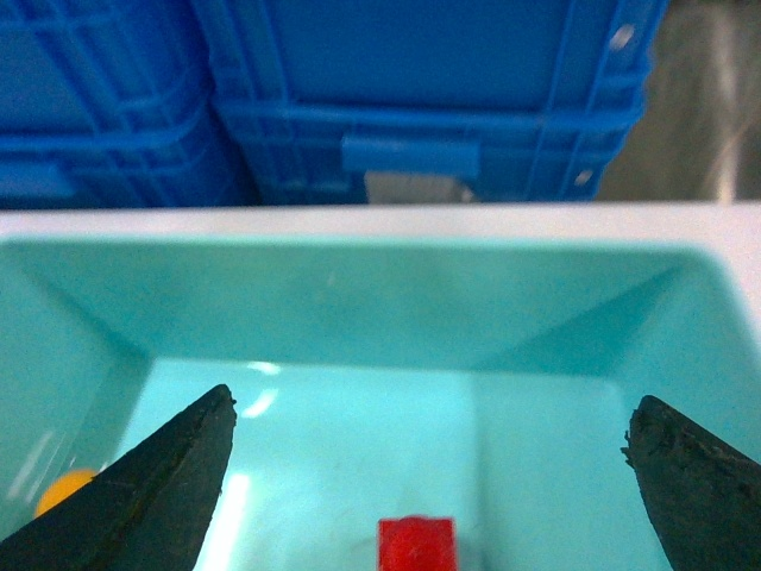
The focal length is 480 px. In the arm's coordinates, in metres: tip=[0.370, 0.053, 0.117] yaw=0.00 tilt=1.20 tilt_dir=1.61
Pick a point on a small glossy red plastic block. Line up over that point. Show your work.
Small glossy red plastic block: at (416, 541)
Spot straight below the gripper: (435, 532)
Error right in the image: about -0.008 m
Error up in the image: about -0.004 m
Image right, in the arm's axes = (cos(yaw), sin(yaw)) = (cos(0.00), sin(0.00)) = (1.000, 0.000)
Image up, in the arm's axes = (-sin(yaw), cos(yaw)) = (0.000, 1.000)
Move = error right * image right + error up * image up = -0.008 * (1.000, 0.000) + (-0.004) * (0.000, 1.000) = (-0.008, -0.004) m
Goal = tip + move = (0.370, 0.053) + (-0.008, -0.004) = (0.362, 0.049) m
Length of the move = sqrt((-0.008)^2 + (-0.004)^2) = 0.009 m
Lined up before moving (within 0.02 m)? 0.009 < 0.02, so yes
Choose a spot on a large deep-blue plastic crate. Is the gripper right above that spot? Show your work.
Large deep-blue plastic crate: at (488, 46)
Spot straight below the gripper: (435, 532)
Error right in the image: about 0.045 m
Error up in the image: about 0.272 m
Image right, in the arm's axes = (cos(yaw), sin(yaw)) = (cos(0.00), sin(0.00)) = (1.000, 0.000)
Image up, in the arm's axes = (-sin(yaw), cos(yaw)) = (0.000, 1.000)
Move = error right * image right + error up * image up = 0.045 * (1.000, 0.000) + 0.272 * (0.000, 1.000) = (0.045, 0.272) m
Goal = tip + move = (0.370, 0.053) + (0.045, 0.272) = (0.415, 0.325) m
Length of the move = sqrt(0.045^2 + 0.272^2) = 0.276 m
Lined up (within 0.02 m)? 0.276 >= 0.02, so no
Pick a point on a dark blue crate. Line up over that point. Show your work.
Dark blue crate: at (310, 155)
Spot straight below the gripper: (435, 532)
Error right in the image: about -0.090 m
Error up in the image: about 0.284 m
Image right, in the arm's axes = (cos(yaw), sin(yaw)) = (cos(0.00), sin(0.00)) = (1.000, 0.000)
Image up, in the arm's axes = (-sin(yaw), cos(yaw)) = (0.000, 1.000)
Move = error right * image right + error up * image up = -0.090 * (1.000, 0.000) + 0.284 * (0.000, 1.000) = (-0.090, 0.284) m
Goal = tip + move = (0.370, 0.053) + (-0.090, 0.284) = (0.280, 0.337) m
Length of the move = sqrt((-0.090)^2 + 0.284^2) = 0.298 m
Lined up before moving (within 0.02 m)? 0.298 >= 0.02, so no
